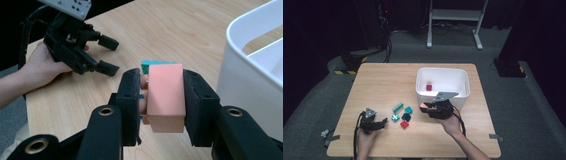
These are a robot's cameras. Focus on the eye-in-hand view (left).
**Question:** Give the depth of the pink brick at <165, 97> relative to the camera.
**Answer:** The camera is 9.7 cm from the pink brick at <165, 97>.

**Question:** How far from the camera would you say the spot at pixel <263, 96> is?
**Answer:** The camera is 12.2 cm from the spot at pixel <263, 96>.

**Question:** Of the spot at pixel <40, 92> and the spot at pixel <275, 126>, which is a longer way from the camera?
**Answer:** My answer is the spot at pixel <40, 92>.

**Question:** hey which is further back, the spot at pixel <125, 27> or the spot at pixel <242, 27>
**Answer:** The spot at pixel <125, 27>.

